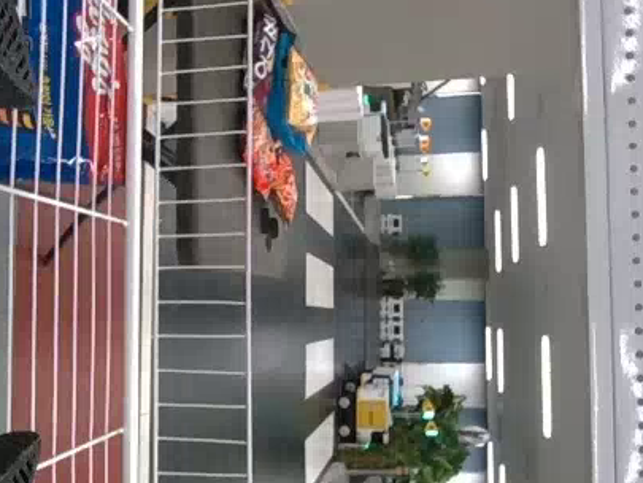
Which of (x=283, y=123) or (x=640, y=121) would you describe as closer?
(x=640, y=121)

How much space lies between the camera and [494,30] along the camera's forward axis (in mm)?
1989

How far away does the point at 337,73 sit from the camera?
2289 millimetres

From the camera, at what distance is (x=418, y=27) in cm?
195.9

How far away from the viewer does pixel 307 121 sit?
5.328 feet

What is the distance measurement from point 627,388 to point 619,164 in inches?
6.02

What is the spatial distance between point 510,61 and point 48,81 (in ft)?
6.541

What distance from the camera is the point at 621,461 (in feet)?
1.374

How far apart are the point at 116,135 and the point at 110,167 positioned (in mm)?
27

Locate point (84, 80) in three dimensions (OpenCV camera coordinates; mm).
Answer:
(-181, -124, 474)

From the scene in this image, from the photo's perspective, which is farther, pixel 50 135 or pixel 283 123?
pixel 283 123

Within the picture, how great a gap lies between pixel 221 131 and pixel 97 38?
0.820m

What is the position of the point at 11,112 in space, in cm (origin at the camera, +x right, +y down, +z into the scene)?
(-21.7, -9.1, 42.9)

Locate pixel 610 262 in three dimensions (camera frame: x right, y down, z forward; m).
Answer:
(0.197, 0.015, 0.436)

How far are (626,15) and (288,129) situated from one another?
3.927 feet

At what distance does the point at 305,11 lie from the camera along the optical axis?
1852 millimetres

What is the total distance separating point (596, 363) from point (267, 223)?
1.290 metres

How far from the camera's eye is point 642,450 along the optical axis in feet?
1.372

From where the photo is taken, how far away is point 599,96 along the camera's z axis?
450 millimetres

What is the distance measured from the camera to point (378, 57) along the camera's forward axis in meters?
2.173
